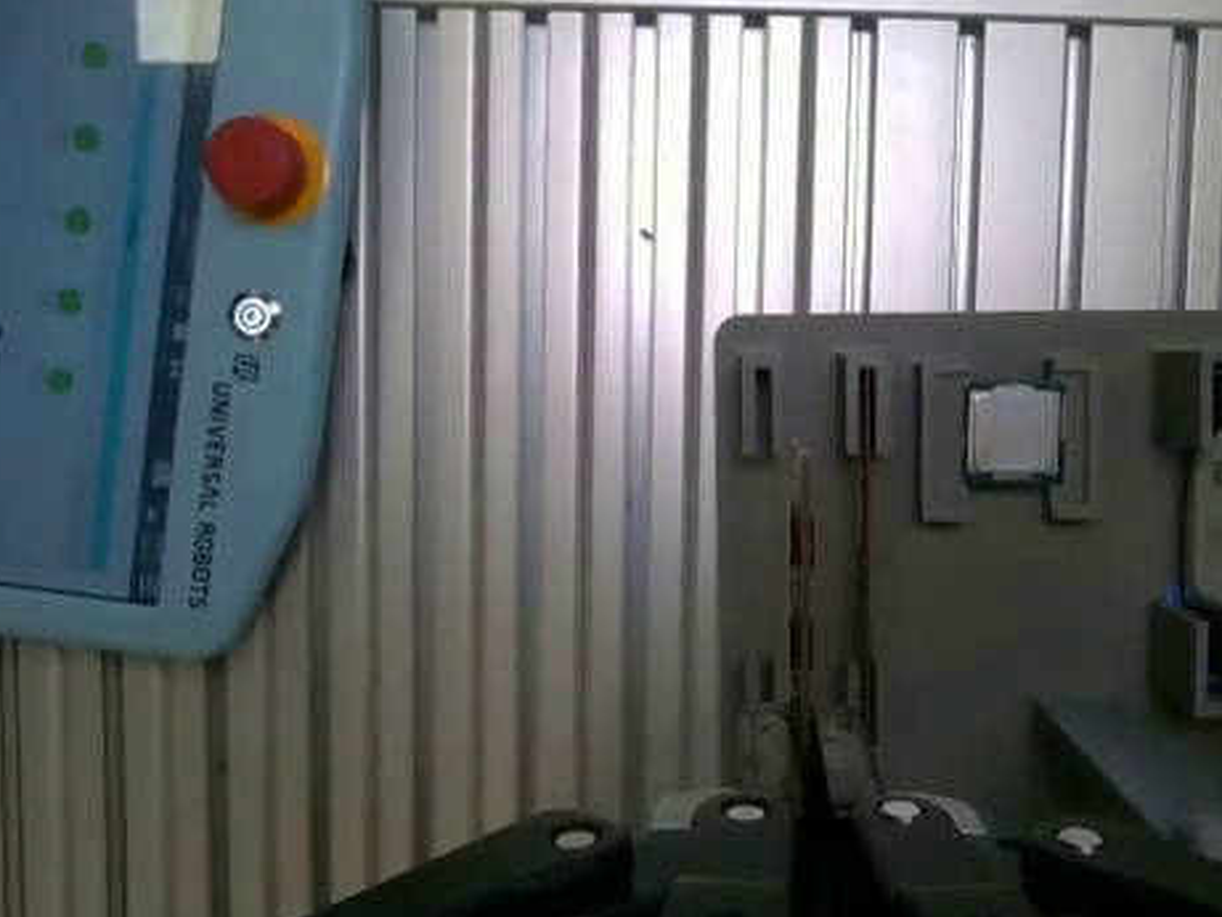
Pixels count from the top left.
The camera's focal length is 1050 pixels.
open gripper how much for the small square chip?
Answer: Probably around 3 cm.
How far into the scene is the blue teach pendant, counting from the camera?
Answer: 36 cm or so.
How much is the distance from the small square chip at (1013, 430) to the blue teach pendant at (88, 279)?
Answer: About 33 cm, straight-line.
